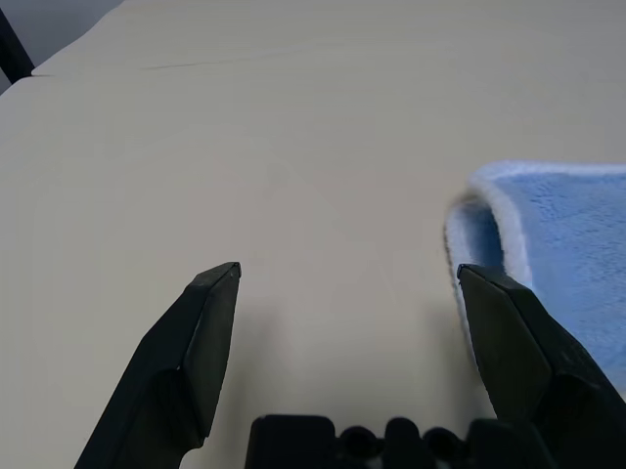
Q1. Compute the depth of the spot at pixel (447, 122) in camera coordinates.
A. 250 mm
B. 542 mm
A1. A.

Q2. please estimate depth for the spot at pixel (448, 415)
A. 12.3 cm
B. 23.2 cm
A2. A.

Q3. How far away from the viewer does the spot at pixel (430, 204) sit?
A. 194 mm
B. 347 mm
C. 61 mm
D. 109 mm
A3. A.

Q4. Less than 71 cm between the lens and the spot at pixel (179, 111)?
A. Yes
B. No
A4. A.

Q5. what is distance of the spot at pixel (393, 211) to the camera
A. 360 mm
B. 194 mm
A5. B.

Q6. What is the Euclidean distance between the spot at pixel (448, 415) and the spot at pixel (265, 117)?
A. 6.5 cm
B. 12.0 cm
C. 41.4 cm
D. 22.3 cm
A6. D.

